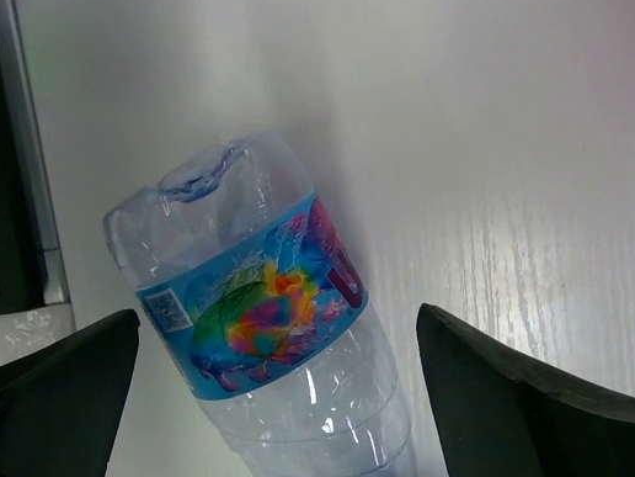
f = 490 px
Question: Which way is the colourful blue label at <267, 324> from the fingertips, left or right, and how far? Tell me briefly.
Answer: From here, 2 millimeters left.

